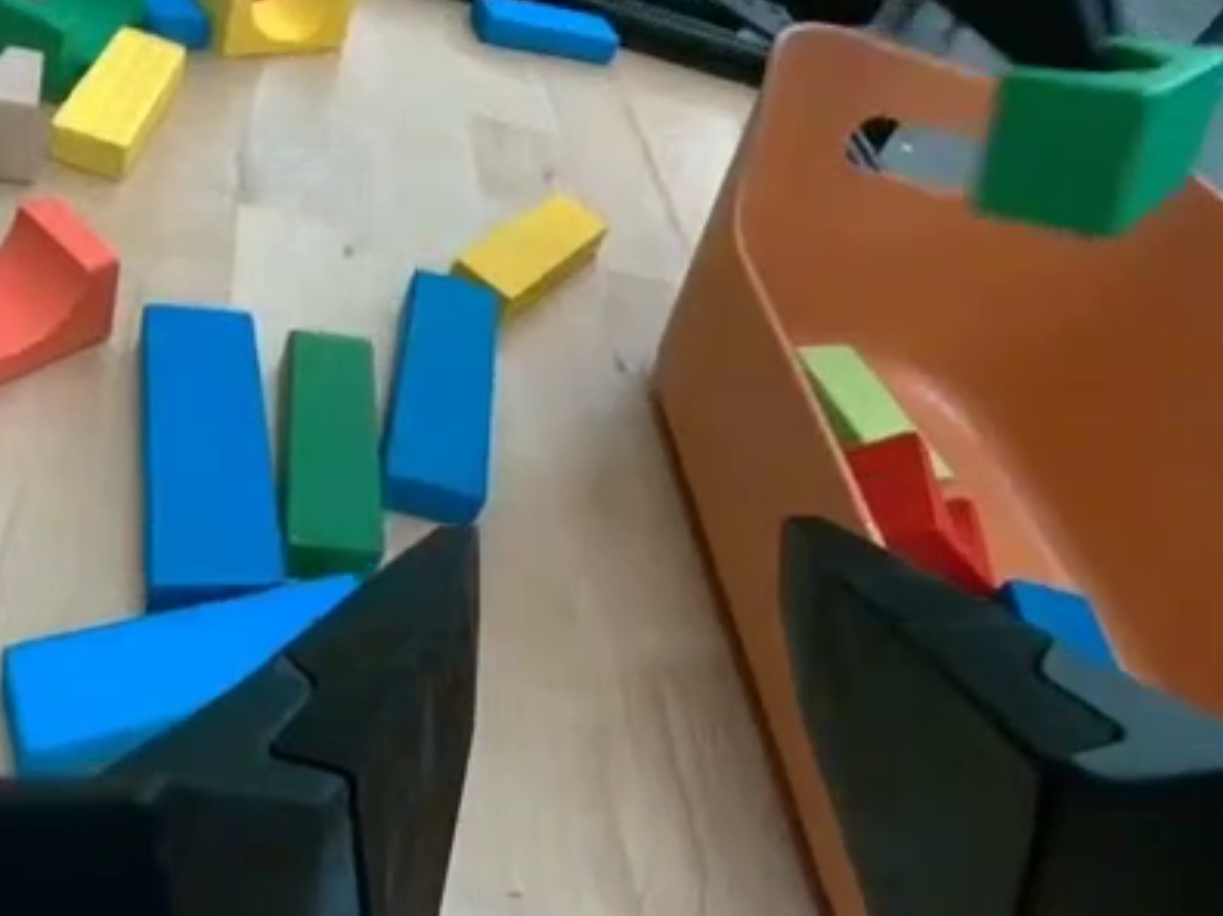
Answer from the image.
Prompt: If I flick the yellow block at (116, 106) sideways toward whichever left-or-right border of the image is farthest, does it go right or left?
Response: right

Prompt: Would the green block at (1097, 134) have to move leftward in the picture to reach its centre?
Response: yes

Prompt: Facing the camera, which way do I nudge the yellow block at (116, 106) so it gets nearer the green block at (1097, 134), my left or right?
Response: left

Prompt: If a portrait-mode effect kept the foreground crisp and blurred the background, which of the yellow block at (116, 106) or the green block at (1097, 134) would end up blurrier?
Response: the yellow block

